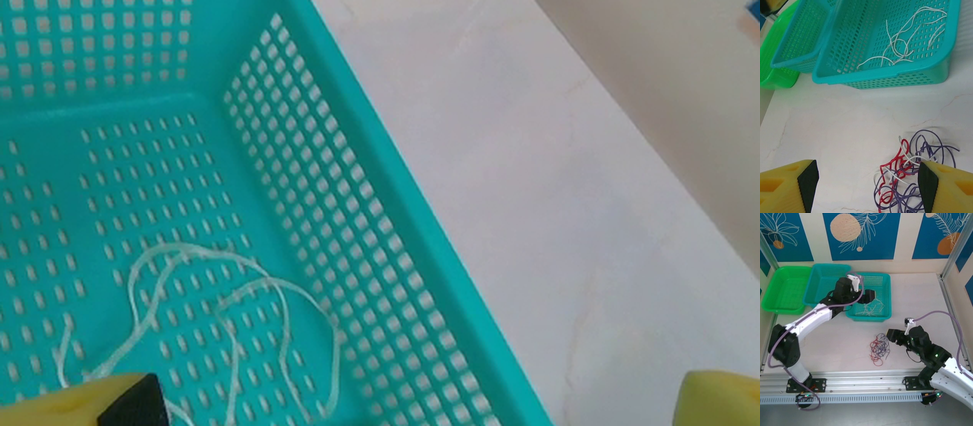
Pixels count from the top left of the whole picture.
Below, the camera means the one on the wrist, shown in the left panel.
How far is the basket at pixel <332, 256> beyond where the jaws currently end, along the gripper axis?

8.2 in or so.

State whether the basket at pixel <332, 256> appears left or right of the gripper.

Hmm, left.

